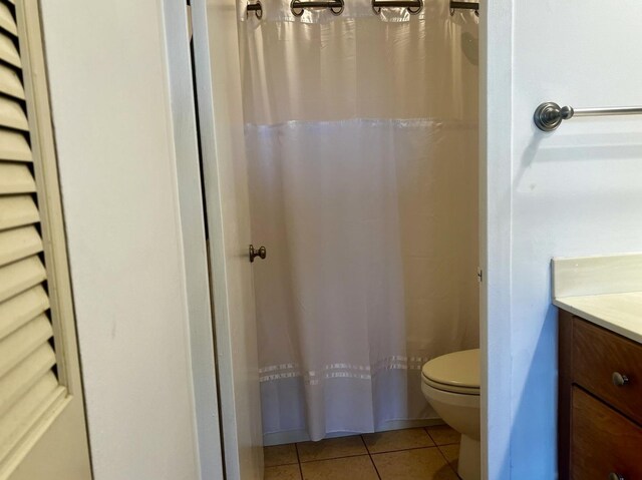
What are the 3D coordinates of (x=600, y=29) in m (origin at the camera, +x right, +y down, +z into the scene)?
(0.71, -0.54, 1.24)

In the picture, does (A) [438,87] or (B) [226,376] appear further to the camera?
(A) [438,87]

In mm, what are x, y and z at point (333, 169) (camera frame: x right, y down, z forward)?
(55, -306, 2129)

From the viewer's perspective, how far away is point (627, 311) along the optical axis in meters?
1.19

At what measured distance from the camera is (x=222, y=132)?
1.28m

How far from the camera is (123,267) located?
0.69 m

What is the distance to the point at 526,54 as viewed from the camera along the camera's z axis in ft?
4.02

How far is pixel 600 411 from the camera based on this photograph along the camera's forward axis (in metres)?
1.17

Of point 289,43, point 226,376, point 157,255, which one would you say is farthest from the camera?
point 289,43

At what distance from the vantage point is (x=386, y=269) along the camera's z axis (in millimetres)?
2229

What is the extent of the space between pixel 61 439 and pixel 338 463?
1.83 m

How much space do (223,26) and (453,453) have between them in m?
1.95

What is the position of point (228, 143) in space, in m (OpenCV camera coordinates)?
(-0.26, -0.27, 1.39)

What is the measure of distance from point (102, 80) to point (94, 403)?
41cm

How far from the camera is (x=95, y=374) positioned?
1.95 ft

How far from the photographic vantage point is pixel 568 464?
131 cm

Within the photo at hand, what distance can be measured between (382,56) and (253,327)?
1.26 metres

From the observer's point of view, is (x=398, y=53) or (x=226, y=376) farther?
(x=398, y=53)

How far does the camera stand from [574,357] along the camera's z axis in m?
1.26

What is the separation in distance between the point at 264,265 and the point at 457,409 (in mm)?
988

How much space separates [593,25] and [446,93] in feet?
3.12

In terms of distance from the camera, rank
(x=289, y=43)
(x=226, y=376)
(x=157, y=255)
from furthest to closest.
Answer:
(x=289, y=43)
(x=226, y=376)
(x=157, y=255)

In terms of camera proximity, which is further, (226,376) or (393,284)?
(393,284)
